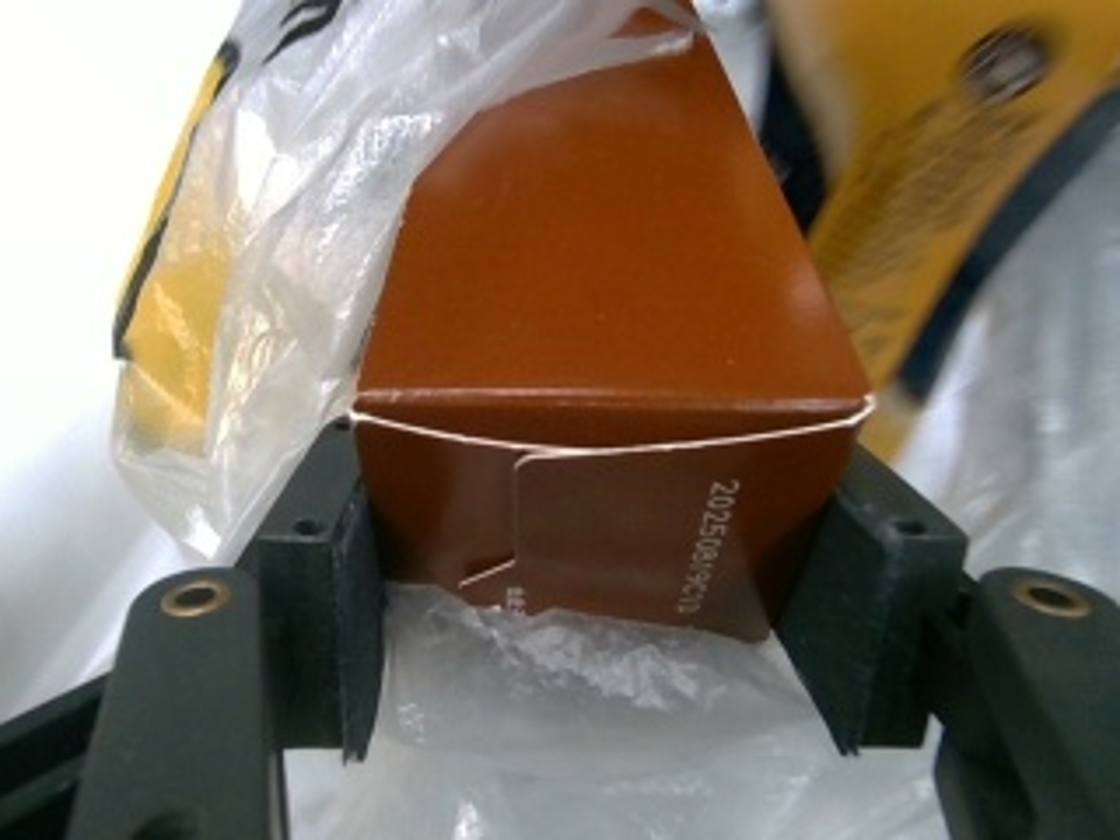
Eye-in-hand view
Q1. What's the minimum gripper opening that fits around the box at (614, 404)? Answer in a sentence.
A1. From the image, the width of the box at (614, 404) is estimated at 1.9 inches.

Q2. How far does the box at (614, 404) lie from the point of view of this shot? Answer in a sentence.
A2. The box at (614, 404) appears at a camera distance of 2.8 inches.

